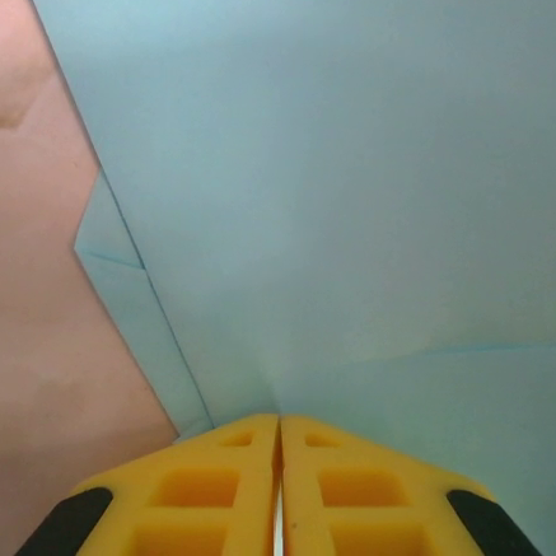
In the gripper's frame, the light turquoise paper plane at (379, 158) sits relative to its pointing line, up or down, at 0.046 m up.
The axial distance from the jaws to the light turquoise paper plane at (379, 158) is 0.025 m.
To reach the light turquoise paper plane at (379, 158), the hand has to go right.
